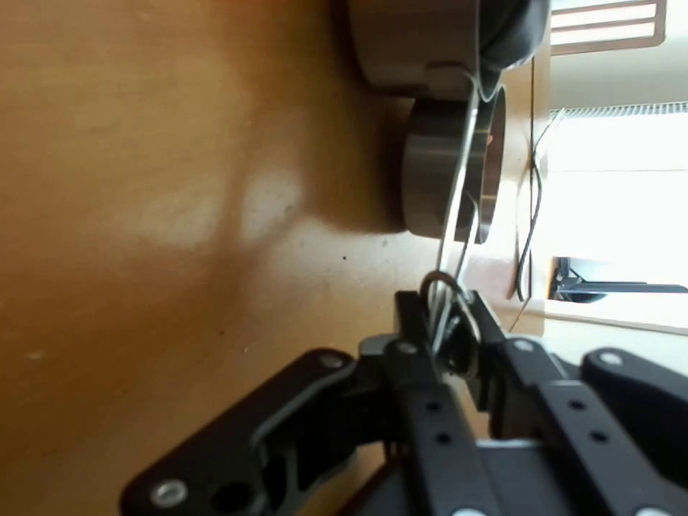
Checking the spot at pixel (307, 157) against the spot at pixel (218, 282), the one with less depth is the spot at pixel (218, 282).
Of the pair the spot at pixel (539, 481) and the spot at pixel (161, 352), the one farther out is the spot at pixel (161, 352).
The camera is separated from the spot at pixel (595, 312) by 75 cm.
Of the pair the spot at pixel (107, 396) and the spot at pixel (275, 344), the one farther out is the spot at pixel (275, 344).
